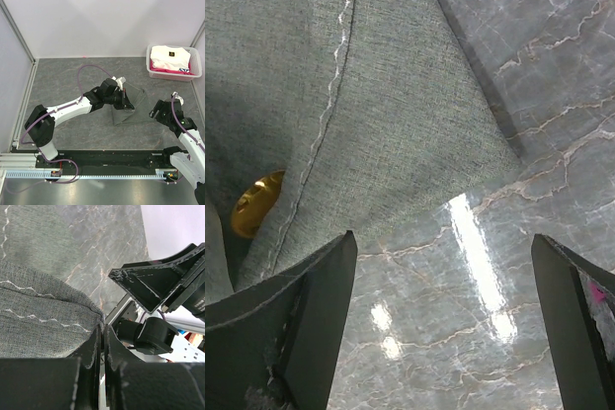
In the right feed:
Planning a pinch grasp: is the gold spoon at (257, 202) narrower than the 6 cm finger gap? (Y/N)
Y.
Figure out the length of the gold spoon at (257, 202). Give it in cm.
5.6
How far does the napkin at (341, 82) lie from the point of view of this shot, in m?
0.267
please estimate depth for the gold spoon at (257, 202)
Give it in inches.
11.4
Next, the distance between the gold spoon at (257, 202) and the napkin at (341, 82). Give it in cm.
11.1
